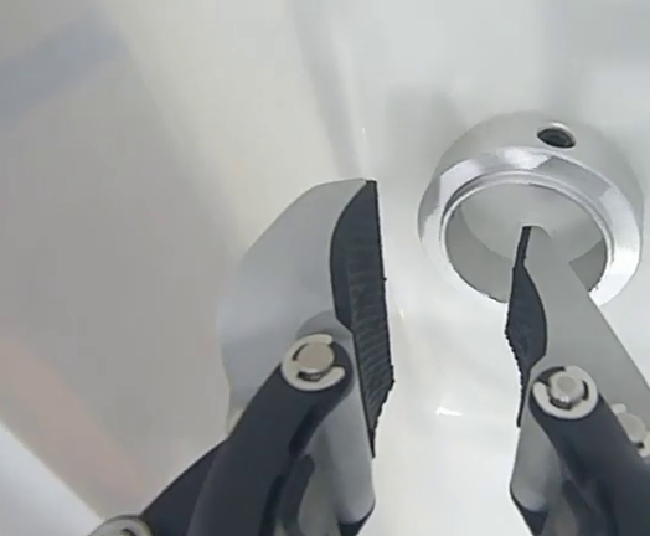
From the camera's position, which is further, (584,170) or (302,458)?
(584,170)

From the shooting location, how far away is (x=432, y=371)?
19.0cm

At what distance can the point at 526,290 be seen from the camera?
10.8 cm

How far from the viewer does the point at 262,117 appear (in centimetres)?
14.7

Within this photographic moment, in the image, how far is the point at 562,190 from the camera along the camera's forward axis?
0.112 m

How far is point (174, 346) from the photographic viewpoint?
0.171m

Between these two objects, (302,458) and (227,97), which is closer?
(302,458)

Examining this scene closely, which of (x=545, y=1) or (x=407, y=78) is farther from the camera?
(x=407, y=78)

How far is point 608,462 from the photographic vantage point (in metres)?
0.073

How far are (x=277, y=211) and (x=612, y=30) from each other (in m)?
0.098

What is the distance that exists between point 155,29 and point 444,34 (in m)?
0.068

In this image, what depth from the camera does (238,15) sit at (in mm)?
130

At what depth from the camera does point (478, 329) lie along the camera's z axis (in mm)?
169

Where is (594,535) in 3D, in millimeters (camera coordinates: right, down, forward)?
(33, 33, 68)

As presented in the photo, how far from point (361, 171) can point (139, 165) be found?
2.19 inches

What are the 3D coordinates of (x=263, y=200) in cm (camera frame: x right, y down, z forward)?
(-1.6, -1.8, 16.6)

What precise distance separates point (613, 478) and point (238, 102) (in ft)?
0.379
